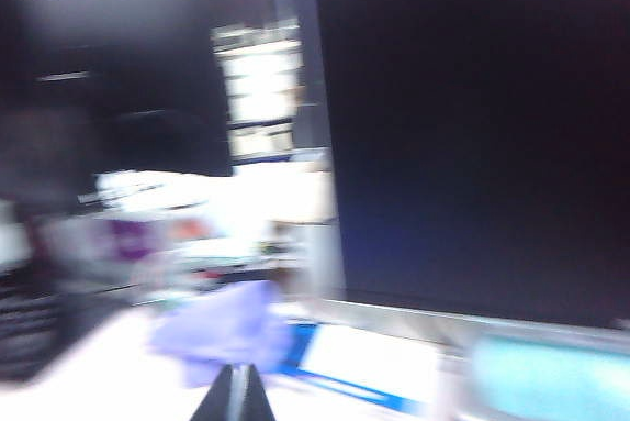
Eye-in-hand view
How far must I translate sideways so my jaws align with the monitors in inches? right: 6.1
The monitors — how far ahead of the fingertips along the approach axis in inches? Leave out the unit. 11.8
